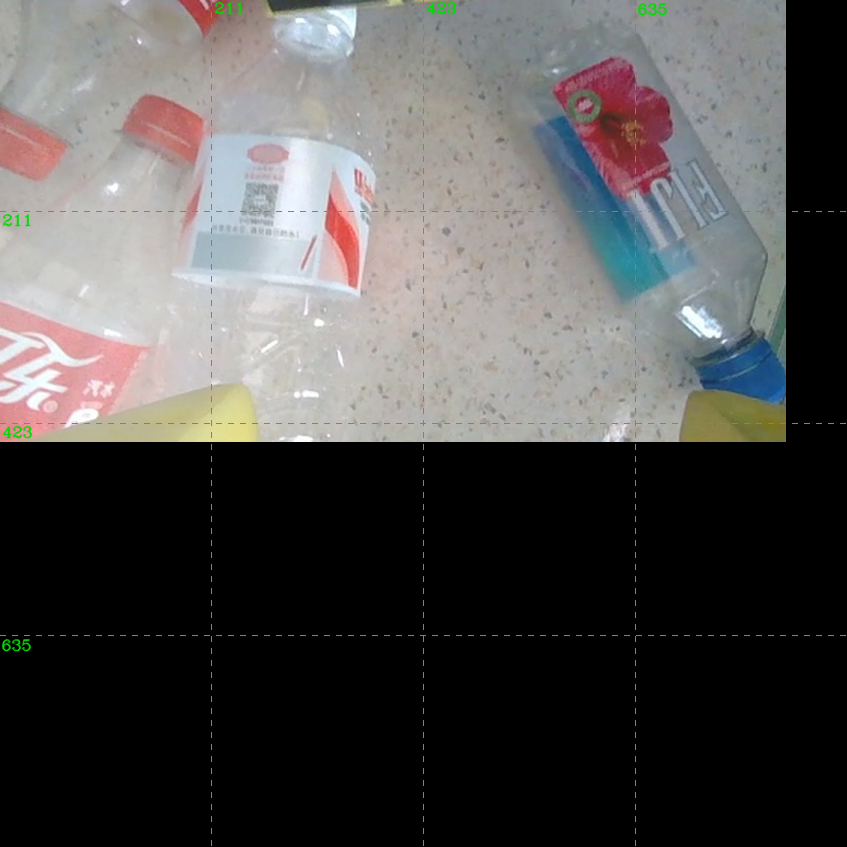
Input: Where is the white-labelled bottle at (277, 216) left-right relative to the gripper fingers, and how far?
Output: From here, 0.062 m to the left.
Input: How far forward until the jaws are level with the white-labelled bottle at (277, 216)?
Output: Estimated 0.099 m.
